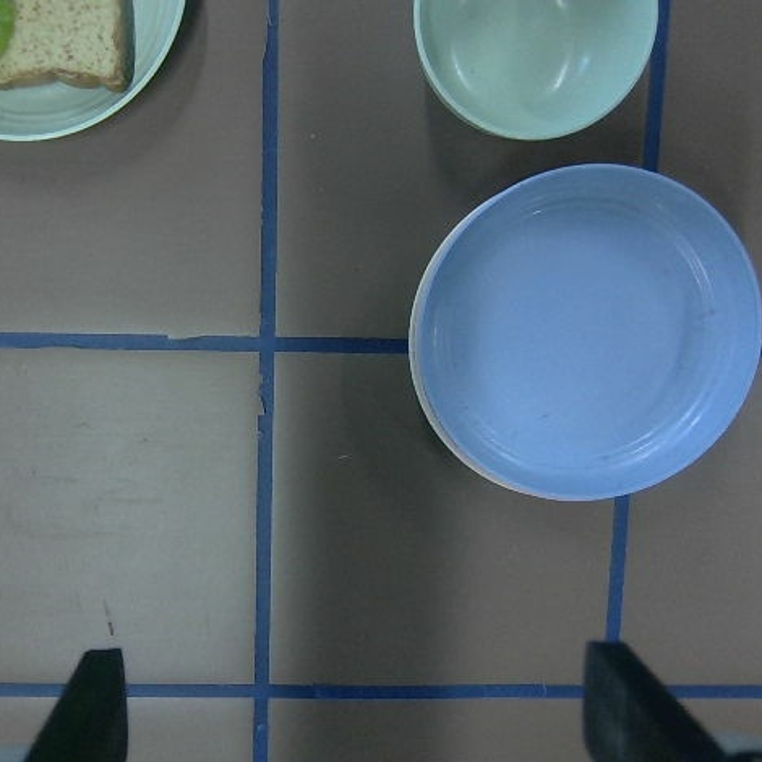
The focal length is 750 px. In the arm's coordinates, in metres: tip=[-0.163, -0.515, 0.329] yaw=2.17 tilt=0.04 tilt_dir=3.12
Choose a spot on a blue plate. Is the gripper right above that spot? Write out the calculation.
Blue plate: at (587, 320)
Going straight down, the gripper lands at: (301, 437)
Error right in the picture ≈ 0.185 m
Error up in the picture ≈ 0.074 m
Picture right, in the arm's axes = (cos(yaw), sin(yaw)) = (cos(2.17), sin(2.17)) = (-0.564, 0.826)
Picture up, in the arm's axes = (-sin(yaw), cos(yaw)) = (-0.826, -0.564)
Move = error right · picture right + error up · picture up = 0.185 · (-0.564, 0.826) + 0.074 · (-0.826, -0.564) = (-0.165, 0.111) m
Goal = tip + move = (-0.163, -0.515) + (-0.165, 0.111) = (-0.328, -0.404) m
Length of the move = √((-0.165)² + 0.111²) = 0.199 m
Lined up (within 0.02 m)? 0.199 ≥ 0.02, so no
